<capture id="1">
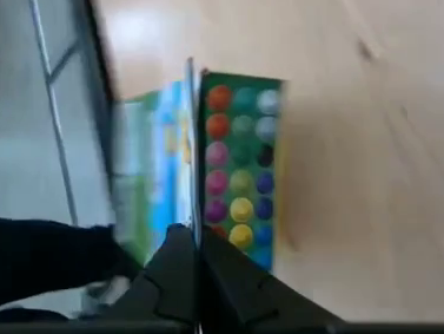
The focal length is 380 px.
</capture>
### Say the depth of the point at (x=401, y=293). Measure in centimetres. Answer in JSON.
{"result_cm": 12.8}

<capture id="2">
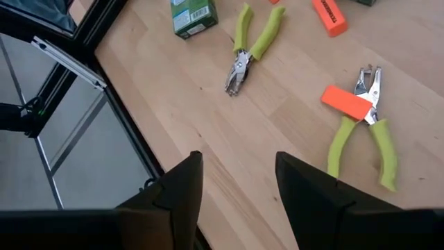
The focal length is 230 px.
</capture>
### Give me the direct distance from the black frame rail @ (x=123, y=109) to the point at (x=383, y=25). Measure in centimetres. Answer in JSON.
{"result_cm": 43.3}

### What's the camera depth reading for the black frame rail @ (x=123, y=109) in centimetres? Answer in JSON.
{"result_cm": 44.8}

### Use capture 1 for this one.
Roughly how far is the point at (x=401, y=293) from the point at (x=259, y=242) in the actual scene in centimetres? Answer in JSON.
{"result_cm": 5.0}

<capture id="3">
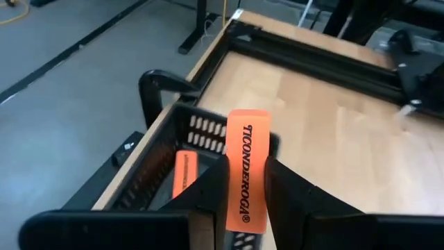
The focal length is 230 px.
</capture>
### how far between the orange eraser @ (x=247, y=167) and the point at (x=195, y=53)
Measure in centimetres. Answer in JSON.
{"result_cm": 192.7}

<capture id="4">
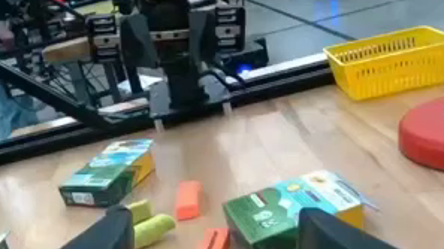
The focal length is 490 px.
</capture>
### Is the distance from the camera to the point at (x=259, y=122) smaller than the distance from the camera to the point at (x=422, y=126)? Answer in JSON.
{"result": false}

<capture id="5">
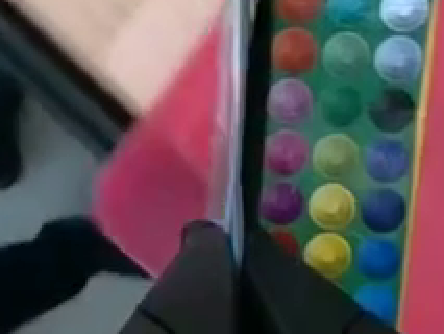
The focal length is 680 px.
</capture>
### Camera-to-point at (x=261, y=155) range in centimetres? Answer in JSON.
{"result_cm": 10.9}

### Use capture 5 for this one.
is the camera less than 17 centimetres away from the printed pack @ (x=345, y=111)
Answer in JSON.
{"result": true}

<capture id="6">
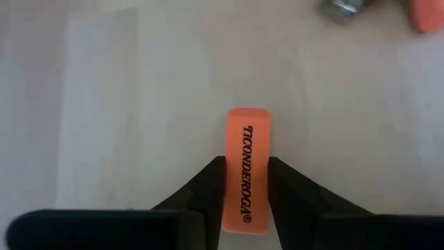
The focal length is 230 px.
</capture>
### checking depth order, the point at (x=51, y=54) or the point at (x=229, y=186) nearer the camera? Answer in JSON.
{"result": "point at (x=229, y=186)"}

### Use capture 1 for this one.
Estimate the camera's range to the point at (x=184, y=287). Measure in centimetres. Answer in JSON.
{"result_cm": 6.9}

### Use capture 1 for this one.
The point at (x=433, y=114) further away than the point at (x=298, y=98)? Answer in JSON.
{"result": false}

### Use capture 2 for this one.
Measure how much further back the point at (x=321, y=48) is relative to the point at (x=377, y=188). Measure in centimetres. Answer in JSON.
{"result_cm": 4.5}

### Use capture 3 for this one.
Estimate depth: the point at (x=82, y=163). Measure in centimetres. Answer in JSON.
{"result_cm": 114.9}

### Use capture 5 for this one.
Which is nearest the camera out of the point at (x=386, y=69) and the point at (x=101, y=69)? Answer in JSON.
{"result": "point at (x=386, y=69)"}

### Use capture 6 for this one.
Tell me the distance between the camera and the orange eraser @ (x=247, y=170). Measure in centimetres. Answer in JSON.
{"result_cm": 10.1}

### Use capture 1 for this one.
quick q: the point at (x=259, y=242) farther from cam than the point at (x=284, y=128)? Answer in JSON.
{"result": false}

